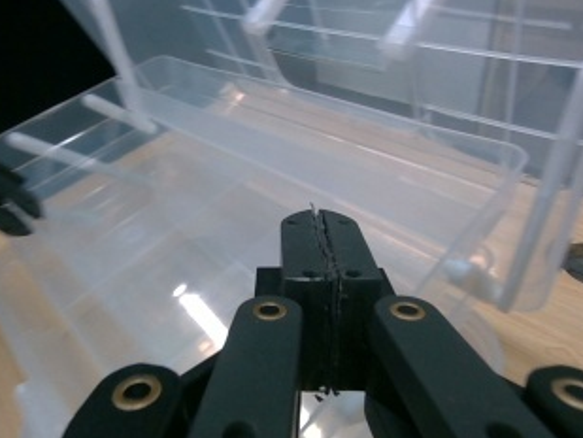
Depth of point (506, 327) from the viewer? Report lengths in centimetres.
31.7
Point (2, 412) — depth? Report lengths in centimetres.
32.1
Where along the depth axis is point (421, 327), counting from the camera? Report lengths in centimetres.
7.0
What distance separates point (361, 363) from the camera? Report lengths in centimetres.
8.4
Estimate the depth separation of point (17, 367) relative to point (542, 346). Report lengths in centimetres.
4.9
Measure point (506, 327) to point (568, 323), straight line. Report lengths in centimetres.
4.5
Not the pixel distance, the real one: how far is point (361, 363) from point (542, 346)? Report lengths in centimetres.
28.5
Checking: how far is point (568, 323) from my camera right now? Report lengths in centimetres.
31.4
